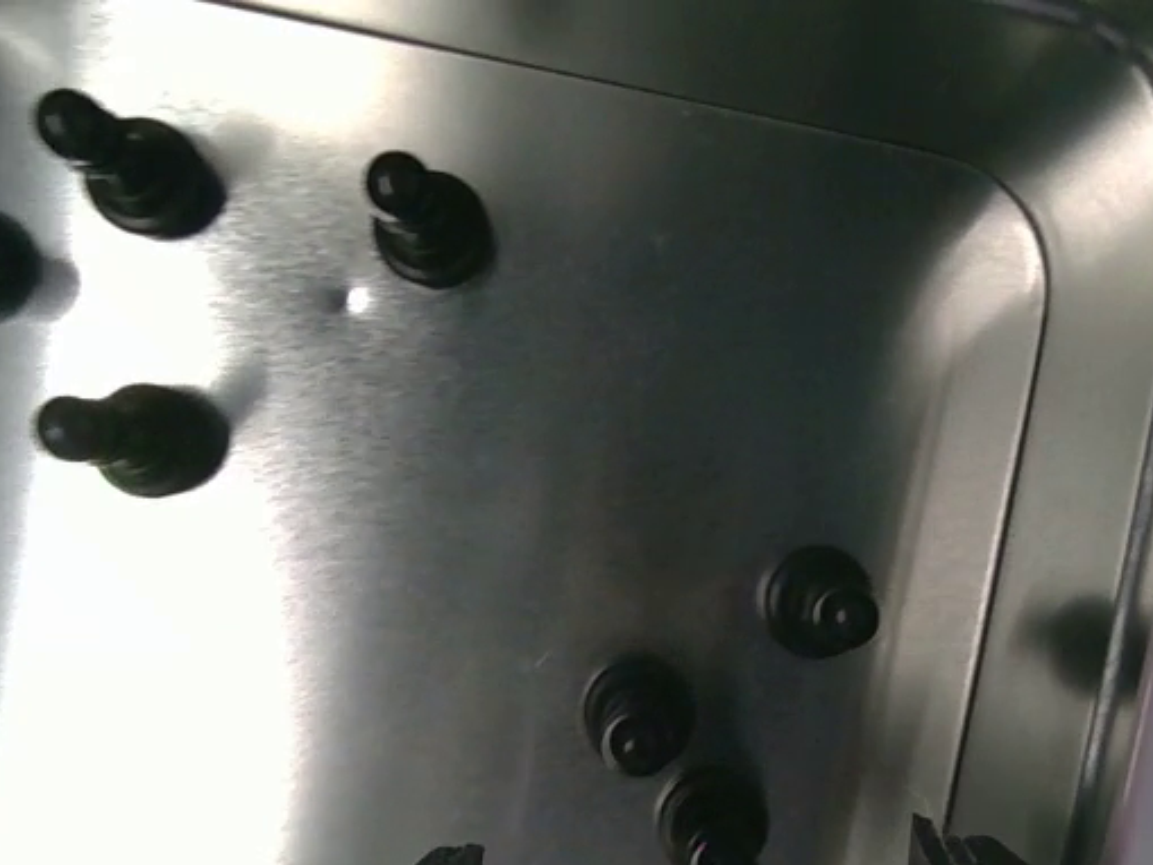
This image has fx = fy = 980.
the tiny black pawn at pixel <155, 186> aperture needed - 13 millimeters
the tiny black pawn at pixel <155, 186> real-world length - 24 millimeters
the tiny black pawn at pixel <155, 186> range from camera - 125 millimeters
